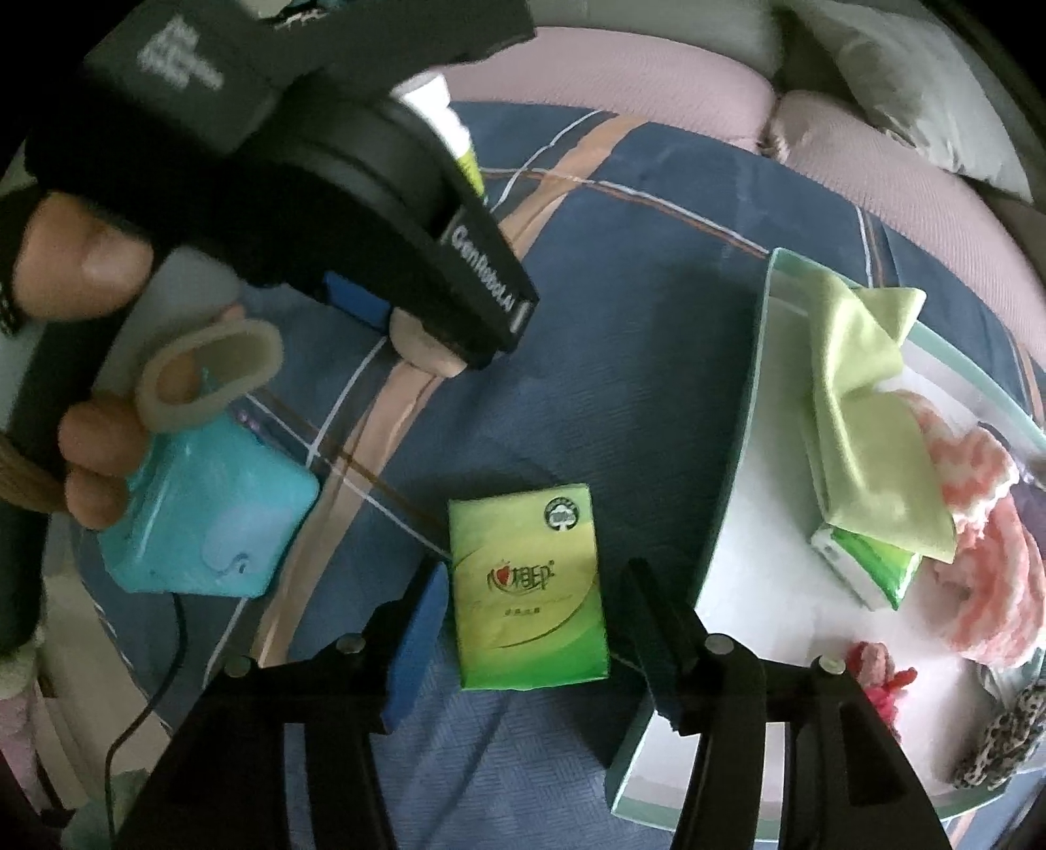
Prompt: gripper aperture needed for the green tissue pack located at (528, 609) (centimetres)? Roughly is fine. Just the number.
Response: 4

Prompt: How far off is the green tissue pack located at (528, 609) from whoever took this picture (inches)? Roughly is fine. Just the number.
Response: 4

